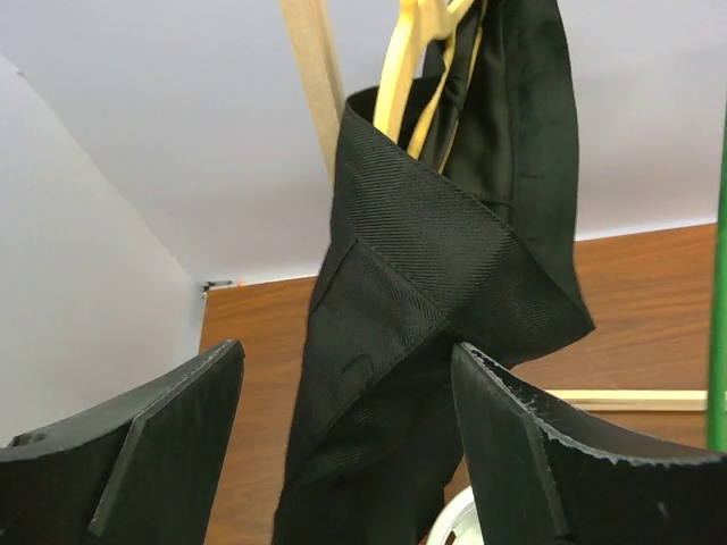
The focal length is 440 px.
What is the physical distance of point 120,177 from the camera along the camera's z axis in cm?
55.4

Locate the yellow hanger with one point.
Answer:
[411, 63]

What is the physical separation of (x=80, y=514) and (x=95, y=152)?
0.567 m

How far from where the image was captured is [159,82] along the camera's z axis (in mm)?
456

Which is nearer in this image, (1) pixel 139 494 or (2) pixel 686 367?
(1) pixel 139 494

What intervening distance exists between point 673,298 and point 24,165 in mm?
807

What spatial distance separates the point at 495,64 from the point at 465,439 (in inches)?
10.62

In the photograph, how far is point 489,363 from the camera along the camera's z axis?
4.59 inches

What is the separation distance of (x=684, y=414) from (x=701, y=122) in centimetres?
36.0

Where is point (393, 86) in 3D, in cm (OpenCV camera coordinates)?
(0.8, -6.7, 15.5)

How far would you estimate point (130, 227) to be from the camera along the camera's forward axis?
587 millimetres

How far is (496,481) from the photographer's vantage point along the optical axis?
0.317ft

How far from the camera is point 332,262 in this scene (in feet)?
0.529

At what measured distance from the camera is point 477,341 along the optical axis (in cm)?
14.3

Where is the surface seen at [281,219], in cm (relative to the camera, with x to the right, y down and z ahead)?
(-13.0, -8.2, 64.1)

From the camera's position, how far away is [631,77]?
0.482 m

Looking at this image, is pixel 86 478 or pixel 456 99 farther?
pixel 456 99

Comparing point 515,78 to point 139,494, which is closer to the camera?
point 139,494

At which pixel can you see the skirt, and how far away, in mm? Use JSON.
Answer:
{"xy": [420, 295], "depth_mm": 134}
